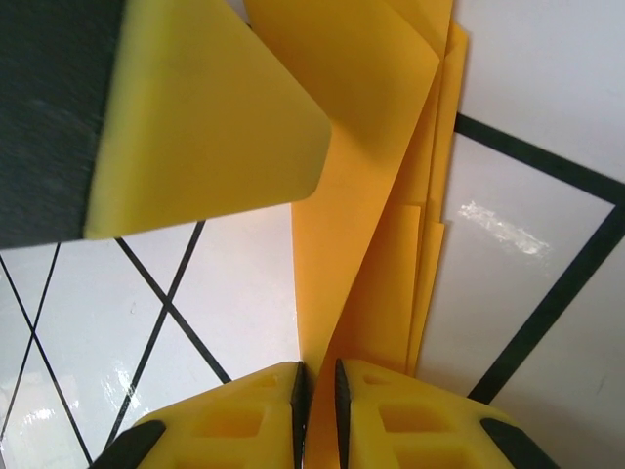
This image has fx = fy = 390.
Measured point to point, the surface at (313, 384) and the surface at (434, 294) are 4.0 cm apart.
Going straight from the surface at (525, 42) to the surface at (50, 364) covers 25.8 cm.
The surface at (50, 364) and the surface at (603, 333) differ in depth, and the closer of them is the surface at (603, 333).
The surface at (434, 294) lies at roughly 8.7 cm from the camera.
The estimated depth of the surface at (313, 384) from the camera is 10.1 cm.
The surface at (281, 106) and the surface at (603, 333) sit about 6.9 cm from each other.
